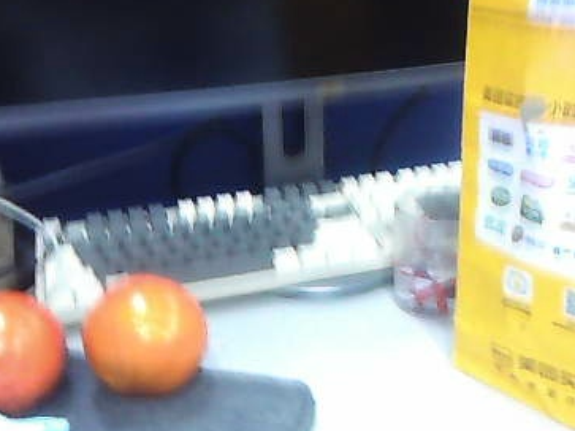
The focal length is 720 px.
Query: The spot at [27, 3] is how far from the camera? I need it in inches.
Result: The spot at [27, 3] sits about 20.7 inches away.
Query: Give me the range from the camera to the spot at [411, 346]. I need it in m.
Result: I'd say 0.556 meters.
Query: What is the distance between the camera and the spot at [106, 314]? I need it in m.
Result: 0.447 meters or so.
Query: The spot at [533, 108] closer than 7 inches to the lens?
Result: No.
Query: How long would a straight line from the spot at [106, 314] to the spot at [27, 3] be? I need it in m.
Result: Approximately 0.237 meters.
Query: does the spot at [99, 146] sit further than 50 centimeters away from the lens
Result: Yes.
